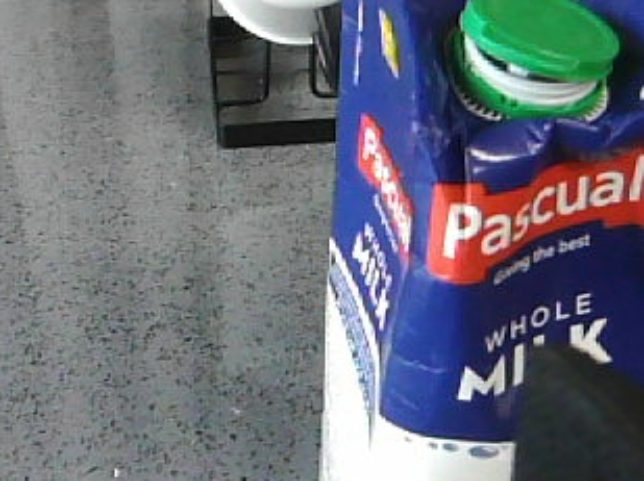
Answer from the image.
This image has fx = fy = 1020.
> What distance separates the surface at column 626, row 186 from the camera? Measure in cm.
approximately 20.4cm
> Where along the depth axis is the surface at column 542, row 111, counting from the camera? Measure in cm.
approximately 19.5cm
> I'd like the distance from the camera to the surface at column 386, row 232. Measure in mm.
approximately 231mm
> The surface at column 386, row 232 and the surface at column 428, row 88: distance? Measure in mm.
approximately 47mm
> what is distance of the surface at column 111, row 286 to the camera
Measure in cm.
approximately 43.1cm
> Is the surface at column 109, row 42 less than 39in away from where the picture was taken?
yes
